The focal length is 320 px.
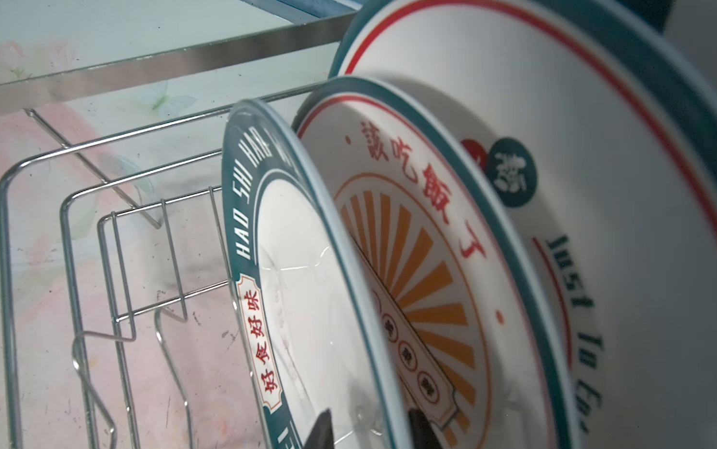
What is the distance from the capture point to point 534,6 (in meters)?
0.070

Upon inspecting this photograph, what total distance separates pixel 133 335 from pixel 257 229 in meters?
0.132

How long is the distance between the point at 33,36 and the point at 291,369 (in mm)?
336

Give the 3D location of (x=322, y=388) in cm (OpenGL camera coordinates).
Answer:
(-1.6, -7.1, -14.6)

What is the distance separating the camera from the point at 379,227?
12.3cm

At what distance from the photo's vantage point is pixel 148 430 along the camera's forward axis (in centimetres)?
20.4

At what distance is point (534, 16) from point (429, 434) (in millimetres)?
90

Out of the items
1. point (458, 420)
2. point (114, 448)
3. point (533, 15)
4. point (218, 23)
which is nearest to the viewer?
point (533, 15)

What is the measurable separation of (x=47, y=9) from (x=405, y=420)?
0.411m

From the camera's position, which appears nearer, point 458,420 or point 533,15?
point 533,15

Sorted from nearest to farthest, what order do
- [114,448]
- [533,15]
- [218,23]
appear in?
[533,15]
[114,448]
[218,23]

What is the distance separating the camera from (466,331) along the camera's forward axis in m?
0.098

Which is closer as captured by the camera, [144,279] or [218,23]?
[144,279]

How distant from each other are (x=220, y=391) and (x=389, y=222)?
176 millimetres

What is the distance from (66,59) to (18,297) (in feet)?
0.594

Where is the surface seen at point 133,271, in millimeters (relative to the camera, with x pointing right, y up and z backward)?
(-159, -32, -233)

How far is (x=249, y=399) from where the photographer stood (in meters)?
0.213

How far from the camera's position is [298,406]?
0.171m

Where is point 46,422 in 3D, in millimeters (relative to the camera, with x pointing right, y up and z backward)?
(-196, -117, -202)

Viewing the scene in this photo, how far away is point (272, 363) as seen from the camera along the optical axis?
20.3 centimetres

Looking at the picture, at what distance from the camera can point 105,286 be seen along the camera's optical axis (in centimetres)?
22.9

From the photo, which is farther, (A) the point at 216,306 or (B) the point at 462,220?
(A) the point at 216,306

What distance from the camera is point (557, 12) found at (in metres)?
0.068
